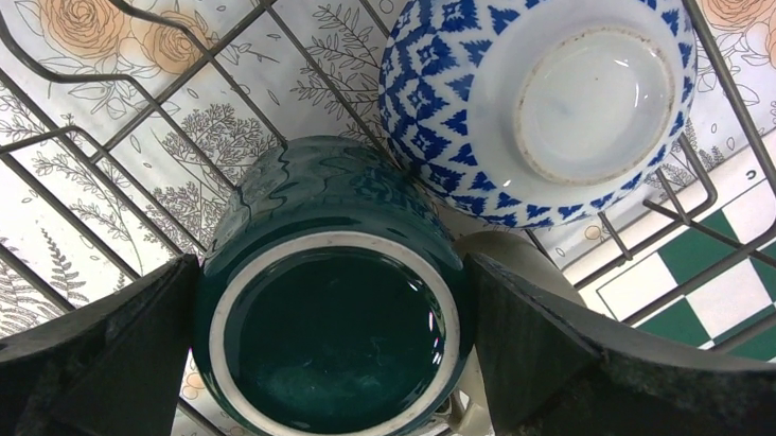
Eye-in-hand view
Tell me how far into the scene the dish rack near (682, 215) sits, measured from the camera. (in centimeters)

21.0 centimeters.

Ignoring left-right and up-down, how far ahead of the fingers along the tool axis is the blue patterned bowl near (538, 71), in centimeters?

3.2 centimeters.

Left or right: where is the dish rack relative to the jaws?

Right.

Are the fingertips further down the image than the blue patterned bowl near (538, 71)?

Yes.

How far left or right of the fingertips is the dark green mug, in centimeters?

0.1 centimeters right.

